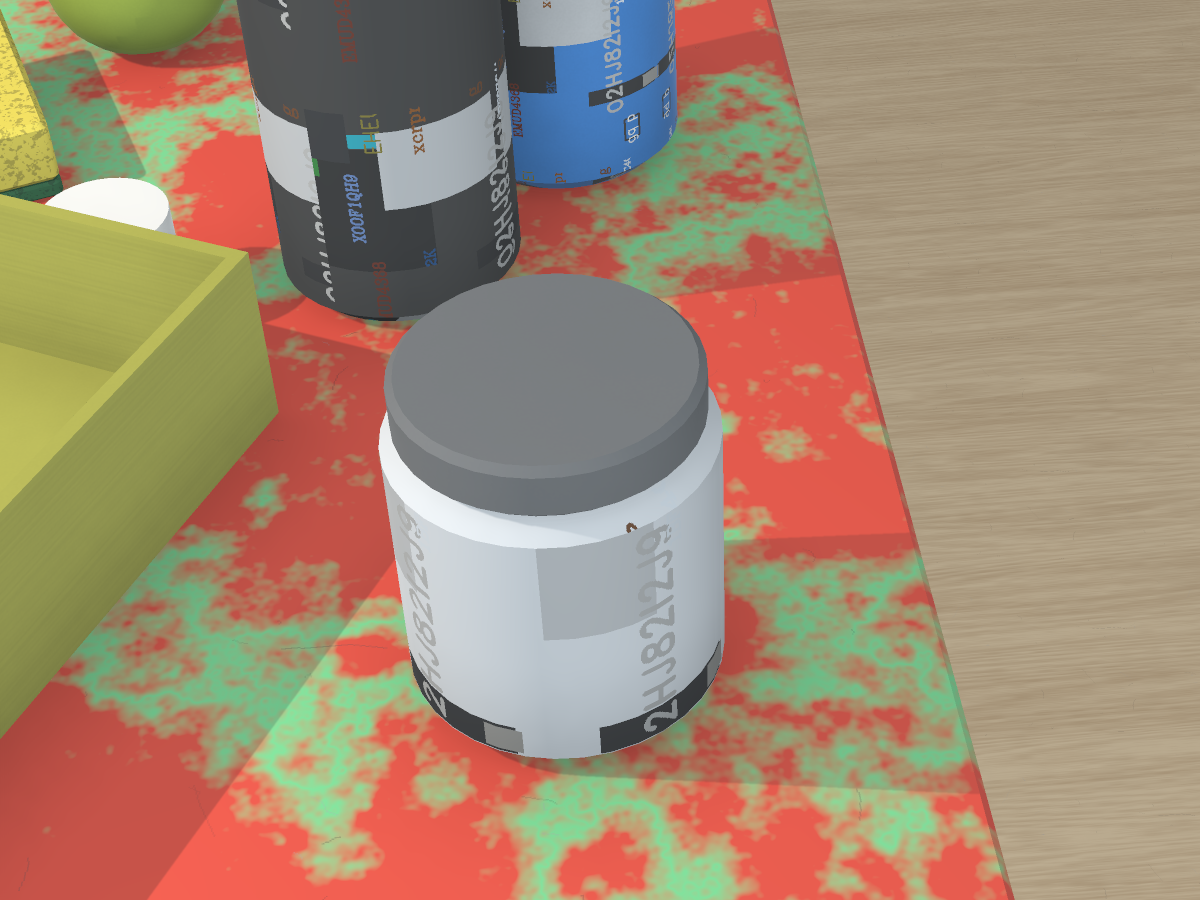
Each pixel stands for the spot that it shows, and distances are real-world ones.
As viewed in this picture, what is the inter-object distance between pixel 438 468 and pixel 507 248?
210 millimetres

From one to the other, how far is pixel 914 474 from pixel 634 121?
976mm

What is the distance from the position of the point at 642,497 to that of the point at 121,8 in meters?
0.383

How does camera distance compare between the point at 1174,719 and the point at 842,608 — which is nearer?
the point at 842,608

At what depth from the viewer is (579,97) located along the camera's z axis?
67.9 cm

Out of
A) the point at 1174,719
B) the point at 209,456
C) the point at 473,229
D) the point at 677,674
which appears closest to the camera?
the point at 677,674

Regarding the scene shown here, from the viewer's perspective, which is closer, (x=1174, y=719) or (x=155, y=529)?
(x=155, y=529)

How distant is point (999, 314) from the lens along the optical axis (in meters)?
1.783

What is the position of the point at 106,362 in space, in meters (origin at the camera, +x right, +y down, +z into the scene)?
(-0.152, -0.027, 0.635)

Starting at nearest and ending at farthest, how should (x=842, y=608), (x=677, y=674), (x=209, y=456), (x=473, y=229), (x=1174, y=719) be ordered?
(x=677, y=674), (x=842, y=608), (x=209, y=456), (x=473, y=229), (x=1174, y=719)

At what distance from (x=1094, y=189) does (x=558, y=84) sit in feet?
4.396

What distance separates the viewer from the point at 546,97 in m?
0.678

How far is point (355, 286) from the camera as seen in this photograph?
25.21 inches

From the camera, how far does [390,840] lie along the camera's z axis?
0.497 m

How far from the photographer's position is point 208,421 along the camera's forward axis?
1.923ft

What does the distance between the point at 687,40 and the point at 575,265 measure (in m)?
0.149

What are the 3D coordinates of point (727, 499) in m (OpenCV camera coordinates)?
(0.036, 0.014, 0.584)

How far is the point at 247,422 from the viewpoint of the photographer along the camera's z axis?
1.991 feet

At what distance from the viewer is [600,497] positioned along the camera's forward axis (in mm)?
457

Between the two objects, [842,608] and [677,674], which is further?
[842,608]

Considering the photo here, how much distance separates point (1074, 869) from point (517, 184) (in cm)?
79.6

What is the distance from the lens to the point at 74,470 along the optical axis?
530 mm

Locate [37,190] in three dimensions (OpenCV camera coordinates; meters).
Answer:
(-0.196, -0.090, 0.714)
